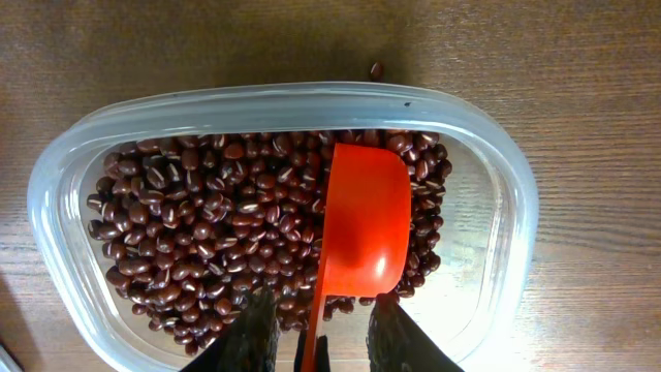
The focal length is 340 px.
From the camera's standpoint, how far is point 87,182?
11.1 cm

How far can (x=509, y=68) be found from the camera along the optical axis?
0.507ft

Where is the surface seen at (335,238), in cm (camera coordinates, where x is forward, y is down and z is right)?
(11.3, 1.8, 0.3)

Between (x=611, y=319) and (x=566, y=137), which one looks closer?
(x=566, y=137)

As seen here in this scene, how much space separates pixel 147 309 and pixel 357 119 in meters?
0.120

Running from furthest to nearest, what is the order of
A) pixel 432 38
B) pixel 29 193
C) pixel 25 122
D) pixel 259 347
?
1. pixel 25 122
2. pixel 432 38
3. pixel 29 193
4. pixel 259 347

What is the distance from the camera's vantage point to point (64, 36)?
0.504 ft

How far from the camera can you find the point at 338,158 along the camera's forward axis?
0.118 metres

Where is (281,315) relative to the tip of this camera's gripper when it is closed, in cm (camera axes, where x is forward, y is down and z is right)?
(4.9, 2.1, -2.0)

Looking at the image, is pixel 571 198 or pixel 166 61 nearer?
pixel 166 61

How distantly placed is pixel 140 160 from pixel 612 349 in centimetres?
30.3

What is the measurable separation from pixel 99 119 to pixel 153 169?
0.022 meters

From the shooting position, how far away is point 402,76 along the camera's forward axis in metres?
0.157

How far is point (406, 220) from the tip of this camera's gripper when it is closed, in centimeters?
4.2

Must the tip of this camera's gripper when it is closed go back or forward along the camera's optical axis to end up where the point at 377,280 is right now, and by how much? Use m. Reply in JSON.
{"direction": "forward", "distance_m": 0.021}

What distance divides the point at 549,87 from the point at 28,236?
297mm

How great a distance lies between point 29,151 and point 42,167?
11.0 centimetres

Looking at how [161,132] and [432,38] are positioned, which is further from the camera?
[432,38]

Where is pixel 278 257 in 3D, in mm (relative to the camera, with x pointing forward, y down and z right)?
(134, 29, -20)

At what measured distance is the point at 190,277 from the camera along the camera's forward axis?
130 mm

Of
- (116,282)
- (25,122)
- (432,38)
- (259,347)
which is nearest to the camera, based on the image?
(259,347)

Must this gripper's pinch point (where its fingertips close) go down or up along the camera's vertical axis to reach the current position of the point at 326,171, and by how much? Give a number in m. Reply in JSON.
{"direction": "up", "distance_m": 0.040}

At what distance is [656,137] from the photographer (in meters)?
0.166

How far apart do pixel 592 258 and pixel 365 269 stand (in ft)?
0.543

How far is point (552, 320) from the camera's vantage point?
0.215 m

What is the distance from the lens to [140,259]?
121 millimetres

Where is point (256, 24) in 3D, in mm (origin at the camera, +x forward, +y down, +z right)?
(150, -72, -32)
